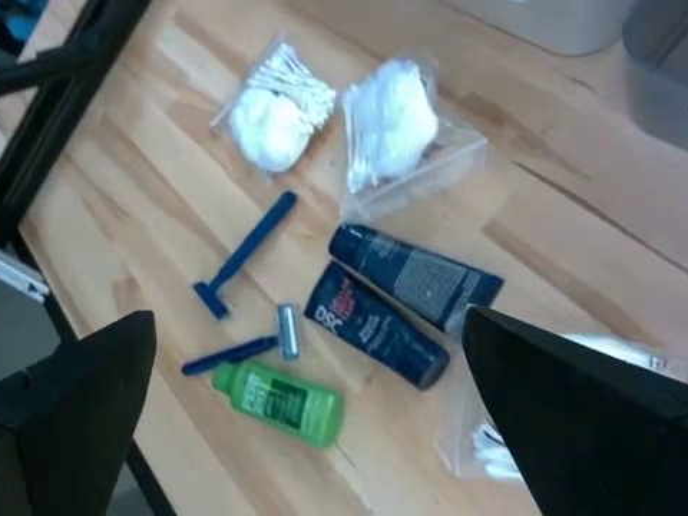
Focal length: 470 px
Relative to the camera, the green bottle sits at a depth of 12 in.
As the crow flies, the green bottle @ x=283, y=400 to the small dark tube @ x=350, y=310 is 3 in.
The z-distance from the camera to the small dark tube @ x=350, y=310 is 12 in.
